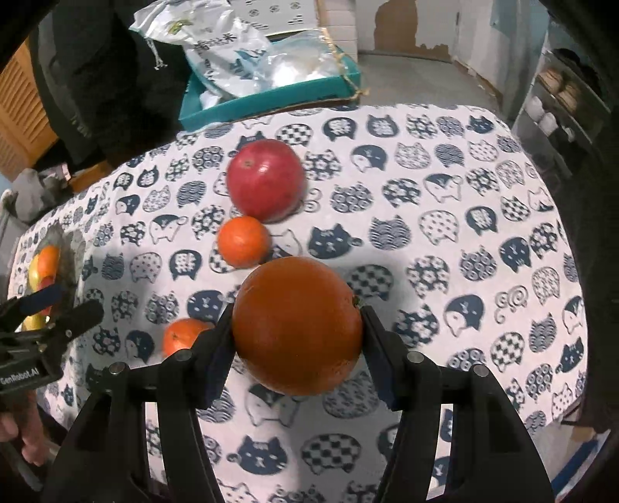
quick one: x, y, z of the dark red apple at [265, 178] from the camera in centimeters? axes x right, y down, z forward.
(-2.7, -5.6, 18.1)
